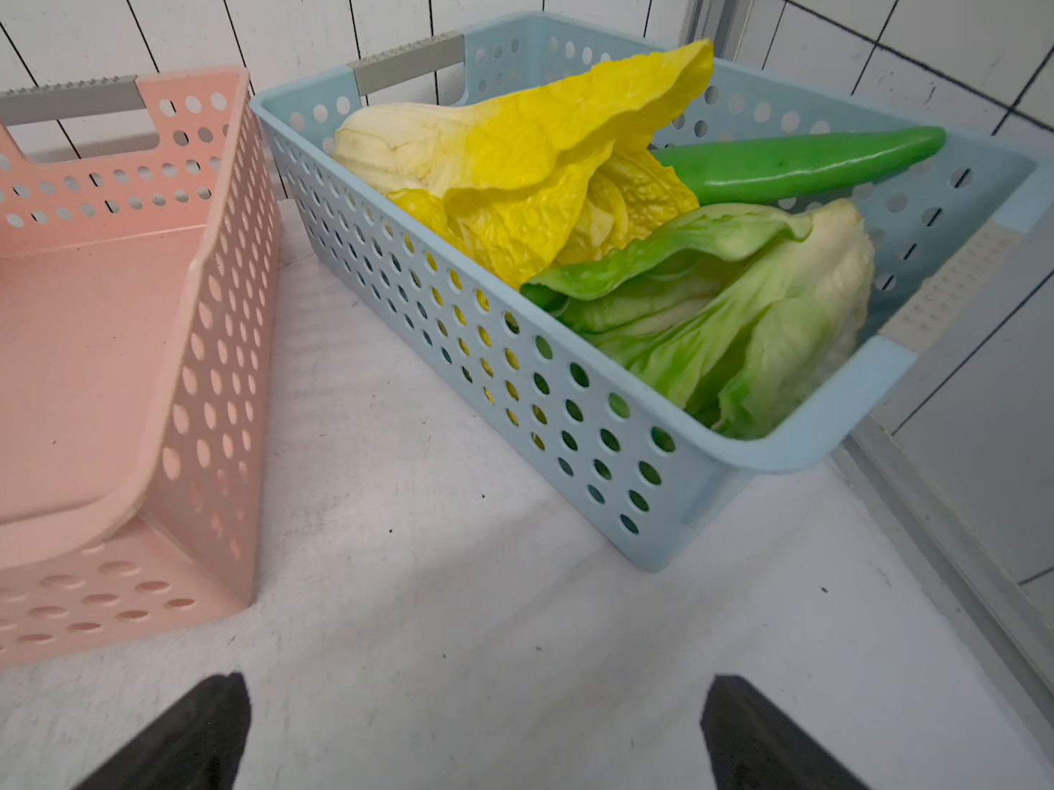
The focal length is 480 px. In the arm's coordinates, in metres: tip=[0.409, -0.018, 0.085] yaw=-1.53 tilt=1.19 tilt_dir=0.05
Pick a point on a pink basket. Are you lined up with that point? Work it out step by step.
Pink basket: pixel (43, 307)
Going straight down, the gripper lands at: (481, 766)
Error right in the image ≈ -0.263 m
Error up in the image ≈ 0.216 m
Image right, in the arm's axes = (cos(yaw), sin(yaw)) = (cos(-1.53), sin(-1.53)) = (0.041, -0.999)
Image up, in the arm's axes = (-sin(yaw), cos(yaw)) = (0.999, 0.041)
Move = error right × image right + error up × image up = -0.263 × (0.041, -0.999) + 0.216 × (0.999, 0.041) = (0.205, 0.272) m
New position = tip + move = (0.409, -0.018) + (0.205, 0.272) = (0.614, 0.254) m
Length of the move = √(0.205² + 0.272²) = 0.341 m
Lined up (within 0.02 m)? 0.341 ≥ 0.02, so no
